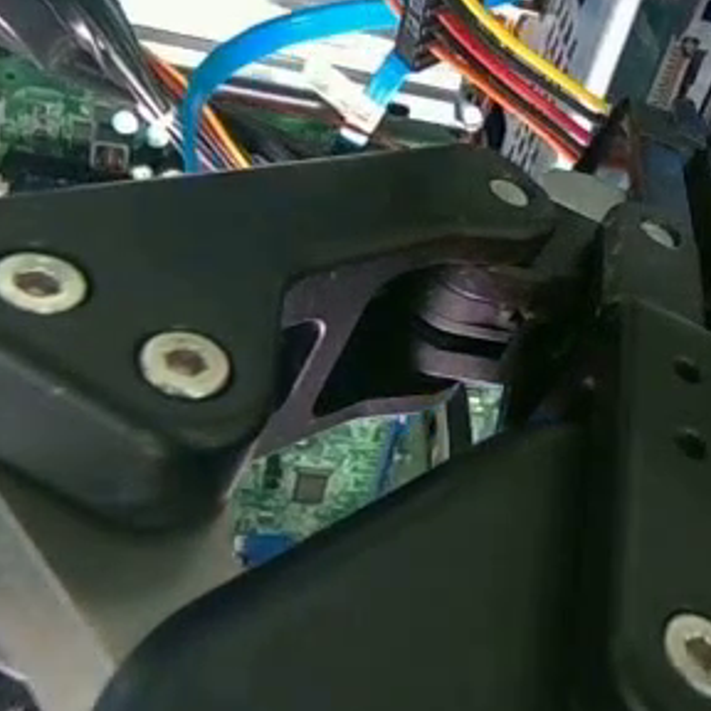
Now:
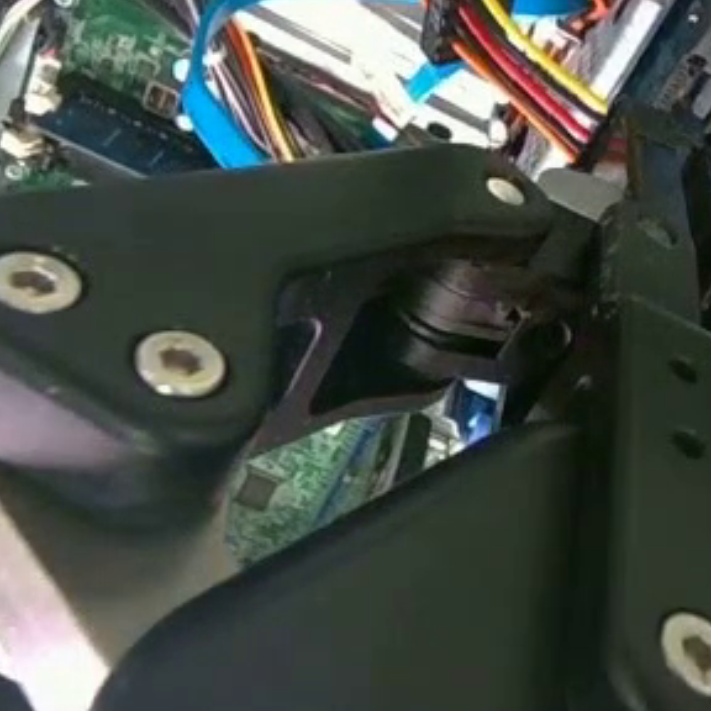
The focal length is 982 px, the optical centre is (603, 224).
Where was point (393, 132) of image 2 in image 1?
[363, 137]
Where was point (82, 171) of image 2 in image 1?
hidden
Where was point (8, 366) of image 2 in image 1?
on the gripper
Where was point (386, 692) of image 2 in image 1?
on the gripper
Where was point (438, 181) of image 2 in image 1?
on the gripper
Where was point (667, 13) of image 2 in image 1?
out of view
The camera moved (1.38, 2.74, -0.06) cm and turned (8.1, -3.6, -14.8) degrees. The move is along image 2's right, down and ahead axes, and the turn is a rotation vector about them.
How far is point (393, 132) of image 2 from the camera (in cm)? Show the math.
In image 1: (363, 137)
Lens distortion: small
Corrected for the turn = (363, 137) rotated by (-8.1, 3.6, 14.8) degrees = (440, 225)
Shift in y = 225 - 132 = 93 px
Pixels from centre = 225 - 224 = 1 px
Depth = (focal length · move down - pixels from centre · move ahead) / shift = (982 · 2.74 - 1 · (-0.06)) / 93 = (2690.68 - (-0.06)) / 93 = 2690.74 / 93 = 28.9 cm
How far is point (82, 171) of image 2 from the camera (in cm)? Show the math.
In image 1: hidden, so can't triangulate
Depth ≈ 34.1 cm
